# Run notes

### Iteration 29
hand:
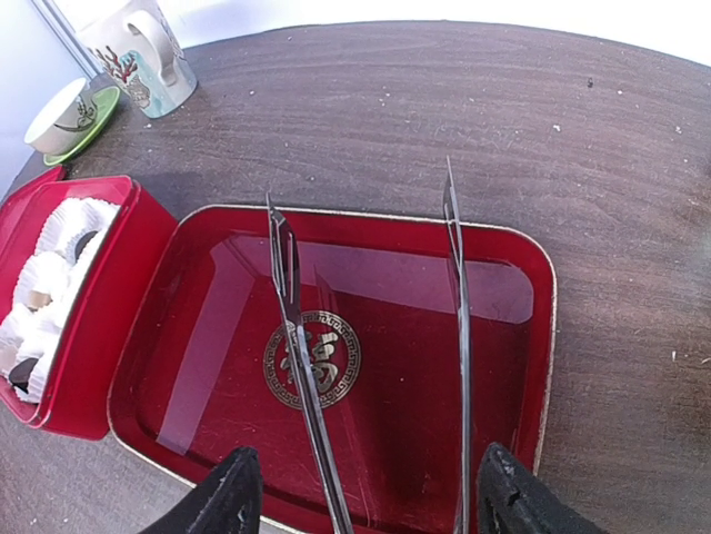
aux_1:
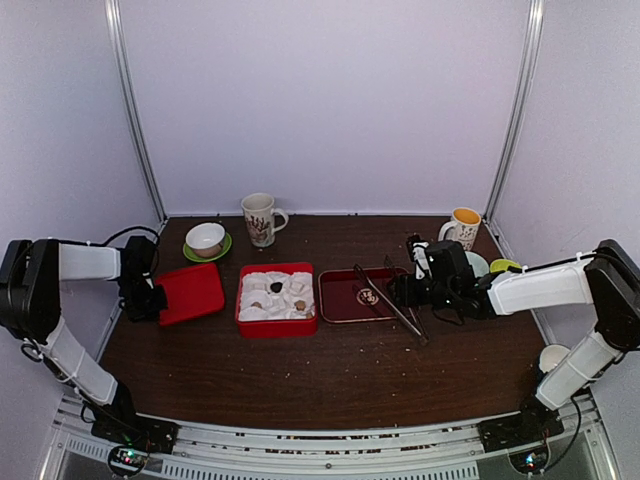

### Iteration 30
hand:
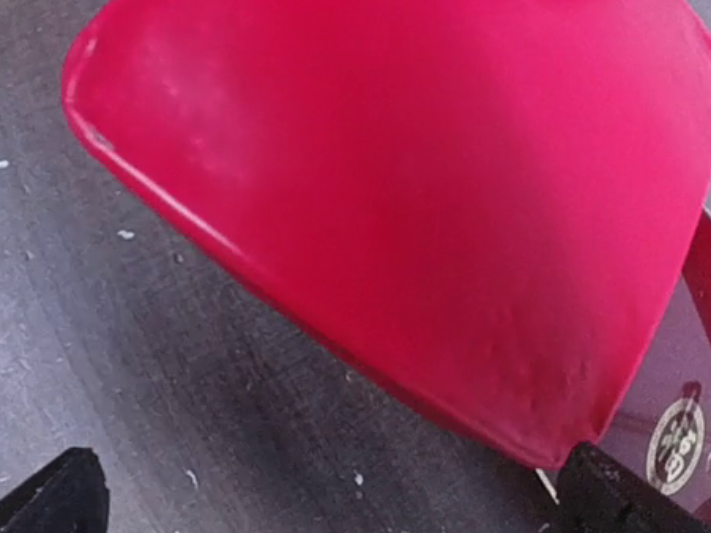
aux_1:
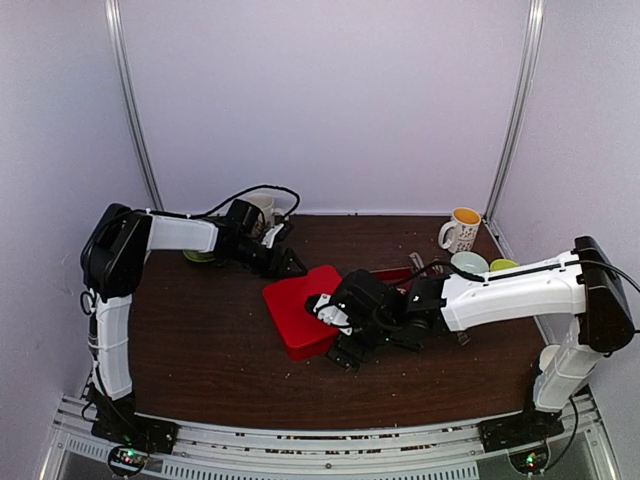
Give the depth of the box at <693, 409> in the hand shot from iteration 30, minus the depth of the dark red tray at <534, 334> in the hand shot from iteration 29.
2.4 inches
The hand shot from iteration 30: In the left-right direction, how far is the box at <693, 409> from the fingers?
8.1 inches to the right
